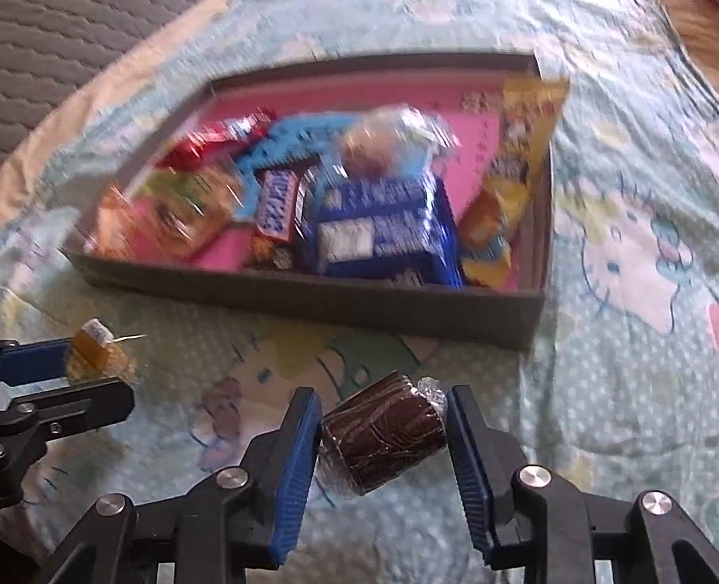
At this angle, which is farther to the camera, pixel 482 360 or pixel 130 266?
pixel 130 266

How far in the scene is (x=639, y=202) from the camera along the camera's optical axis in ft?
0.646

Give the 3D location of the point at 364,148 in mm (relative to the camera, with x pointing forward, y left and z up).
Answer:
(214, -2, 76)

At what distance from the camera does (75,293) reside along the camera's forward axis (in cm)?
24.4

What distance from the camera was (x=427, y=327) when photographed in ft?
0.564

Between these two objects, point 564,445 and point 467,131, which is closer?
point 564,445

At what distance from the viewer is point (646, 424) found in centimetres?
12.6

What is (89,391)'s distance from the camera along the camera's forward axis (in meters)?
0.133

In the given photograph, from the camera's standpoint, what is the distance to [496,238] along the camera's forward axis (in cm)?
17.0

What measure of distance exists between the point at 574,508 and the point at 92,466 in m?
0.214

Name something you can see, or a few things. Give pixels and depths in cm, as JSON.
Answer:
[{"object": "wrapped chocolate cake", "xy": [384, 431], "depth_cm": 9.9}]

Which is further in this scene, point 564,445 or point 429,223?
point 429,223

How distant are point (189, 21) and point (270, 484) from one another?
83.1cm

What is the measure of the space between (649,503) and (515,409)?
8.9cm

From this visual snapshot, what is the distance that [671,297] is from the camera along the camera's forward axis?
0.160 meters

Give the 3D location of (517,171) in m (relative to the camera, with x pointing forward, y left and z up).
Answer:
(0.174, -0.071, 0.055)

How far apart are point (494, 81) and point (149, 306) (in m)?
0.289

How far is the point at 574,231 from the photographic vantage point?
0.190 metres
